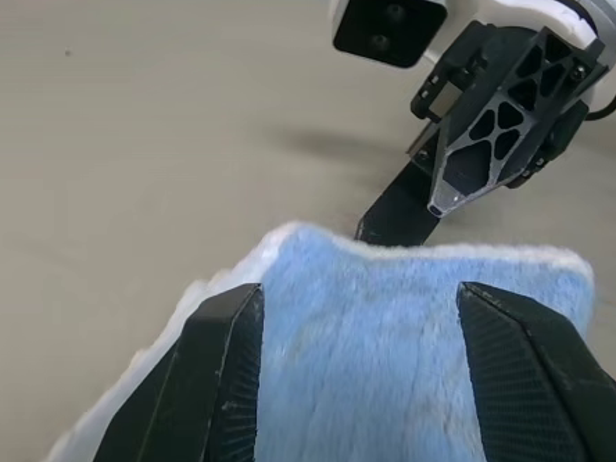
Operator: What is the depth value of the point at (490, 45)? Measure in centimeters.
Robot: 20.7 cm.
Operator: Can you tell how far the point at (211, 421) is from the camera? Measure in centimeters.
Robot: Depth: 6.3 cm.
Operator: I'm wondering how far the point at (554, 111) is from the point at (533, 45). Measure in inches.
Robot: Somewhere around 1.0 in.
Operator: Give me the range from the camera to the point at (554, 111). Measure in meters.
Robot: Roughly 0.203 m.
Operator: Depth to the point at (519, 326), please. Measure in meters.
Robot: I'd estimate 0.077 m.
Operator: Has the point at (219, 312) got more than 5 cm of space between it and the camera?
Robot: Yes
